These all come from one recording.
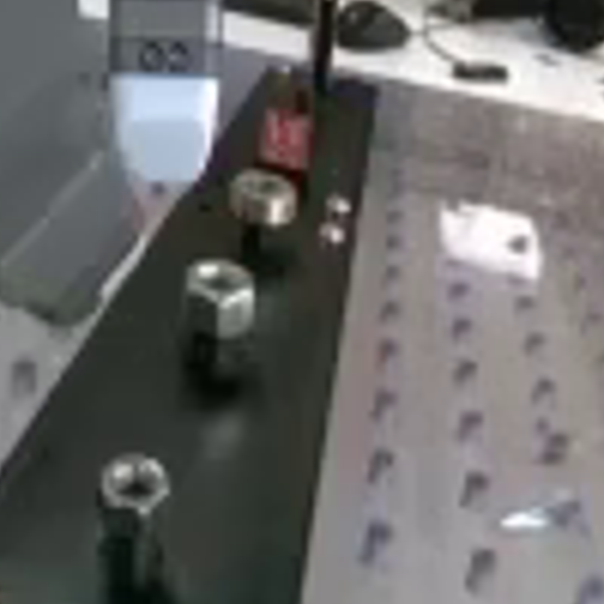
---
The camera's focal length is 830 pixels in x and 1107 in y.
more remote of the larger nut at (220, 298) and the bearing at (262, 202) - the bearing
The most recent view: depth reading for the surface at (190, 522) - 185 millimeters
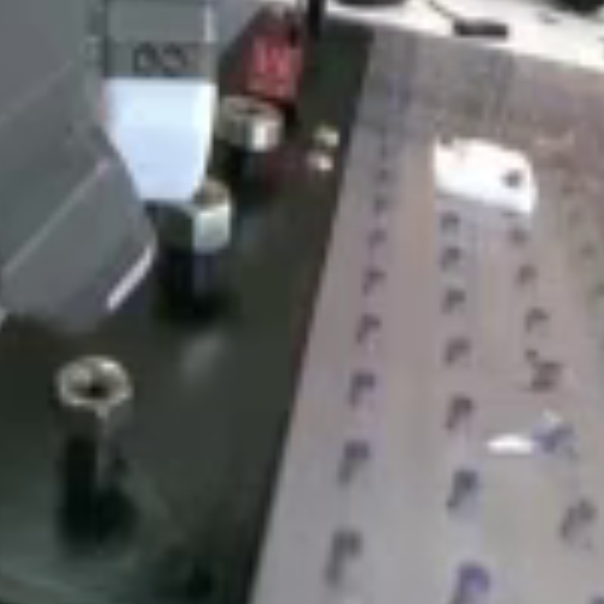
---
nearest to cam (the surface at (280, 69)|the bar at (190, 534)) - the bar at (190, 534)
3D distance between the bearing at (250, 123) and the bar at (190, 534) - 142 millimeters
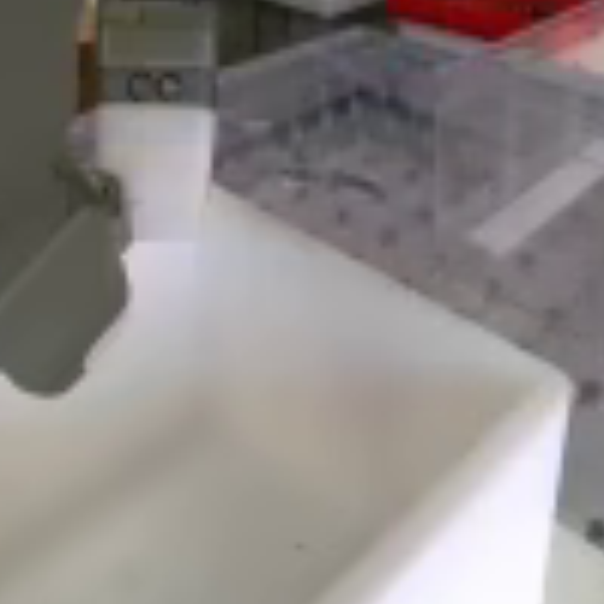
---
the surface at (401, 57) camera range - 535 millimeters
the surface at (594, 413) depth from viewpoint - 257 millimeters
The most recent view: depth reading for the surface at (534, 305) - 298 millimeters
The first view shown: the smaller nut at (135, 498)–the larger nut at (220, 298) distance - 65 millimeters
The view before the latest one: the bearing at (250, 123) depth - 274 millimeters
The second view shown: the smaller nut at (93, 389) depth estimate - 157 millimeters
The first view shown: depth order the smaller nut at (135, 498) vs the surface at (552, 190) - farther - the surface at (552, 190)
